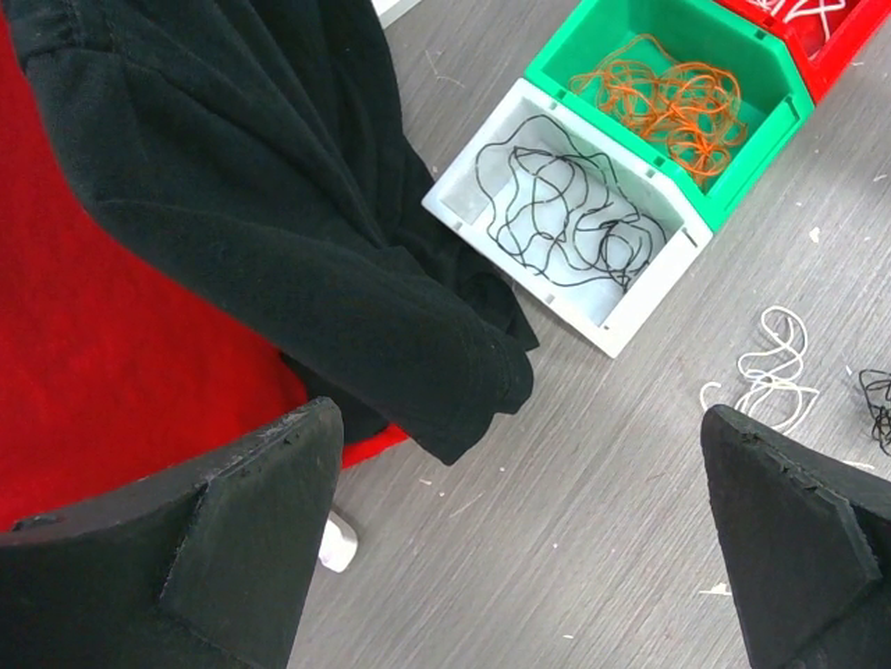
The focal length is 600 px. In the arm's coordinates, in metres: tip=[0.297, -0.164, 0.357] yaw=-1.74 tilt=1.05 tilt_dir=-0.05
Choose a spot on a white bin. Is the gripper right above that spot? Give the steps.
White bin: at (482, 166)
Going straight down, the gripper lands at: (618, 429)
Error right in the image ≈ -0.090 m
Error up in the image ≈ 0.196 m
Image right, in the arm's axes = (cos(yaw), sin(yaw)) = (cos(-1.74), sin(-1.74)) = (-0.168, -0.986)
Image up, in the arm's axes = (-sin(yaw), cos(yaw)) = (0.986, -0.168)
Move = error right * image right + error up * image up = -0.090 * (-0.168, -0.986) + 0.196 * (0.986, -0.168) = (0.208, 0.056) m
New position = tip + move = (0.297, -0.164) + (0.208, 0.056) = (0.505, -0.108) m
Distance to move = sqrt(0.208^2 + 0.056^2) = 0.215 m
Lined up (within 0.02 m)? 0.215 >= 0.02, so no
